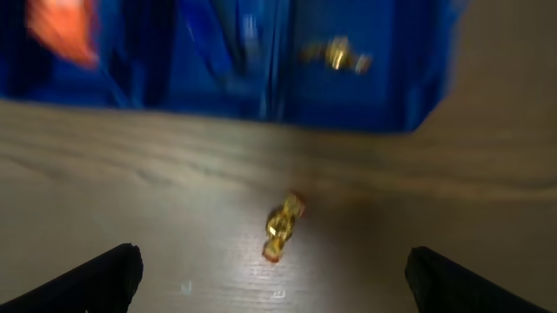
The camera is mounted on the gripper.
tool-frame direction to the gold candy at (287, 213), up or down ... Down.
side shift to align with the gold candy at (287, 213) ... 6 millimetres right.
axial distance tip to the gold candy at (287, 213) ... 112 millimetres.
